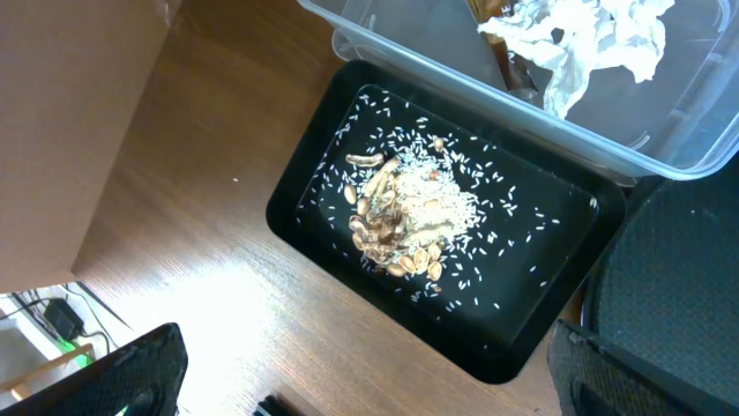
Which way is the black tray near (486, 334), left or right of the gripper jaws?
Looks like right.

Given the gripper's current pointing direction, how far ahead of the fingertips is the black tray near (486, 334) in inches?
Looks like 7.3 in.

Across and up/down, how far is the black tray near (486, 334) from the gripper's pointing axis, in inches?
It's 4.2 in right and 7.1 in down.

